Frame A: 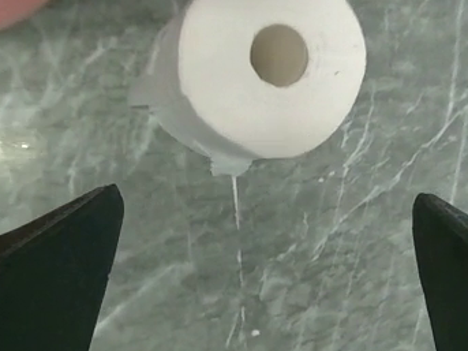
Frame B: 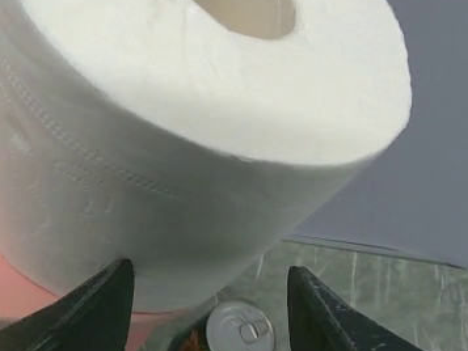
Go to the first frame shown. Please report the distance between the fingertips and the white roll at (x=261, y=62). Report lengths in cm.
16.0 centimetres
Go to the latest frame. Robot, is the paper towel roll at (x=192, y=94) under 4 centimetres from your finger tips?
no
